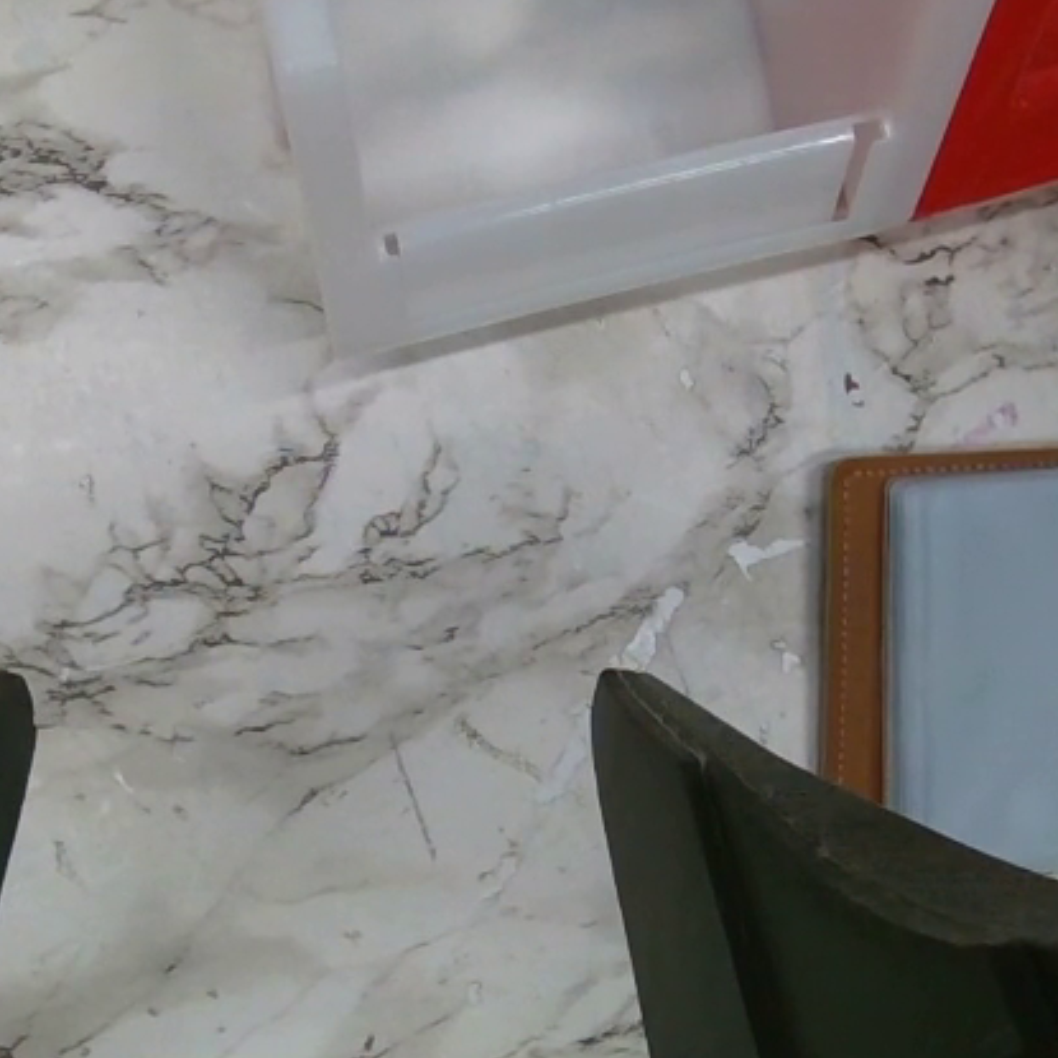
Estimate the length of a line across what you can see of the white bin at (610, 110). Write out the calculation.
Real size ≈ 12.9 cm
Edge pixels: (291, 142), (939, 142)
Apparent size = 939 − 291 = 648 px
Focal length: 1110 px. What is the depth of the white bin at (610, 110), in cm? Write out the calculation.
Distance from the camera = focal length × real size / apparent size = 1110 × 12.9 / 648 = 22.1 cm
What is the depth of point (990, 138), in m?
0.209
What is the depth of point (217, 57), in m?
0.240
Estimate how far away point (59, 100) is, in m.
0.239
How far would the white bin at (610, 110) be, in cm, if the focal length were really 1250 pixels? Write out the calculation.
Distance from the camera = focal length × real size / apparent size = 1250 × 12.9 / 648 = 24.9 cm
